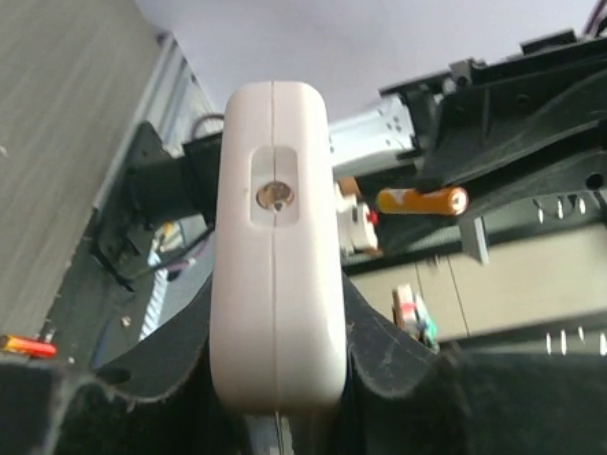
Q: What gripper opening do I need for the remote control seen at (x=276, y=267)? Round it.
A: 2 cm.
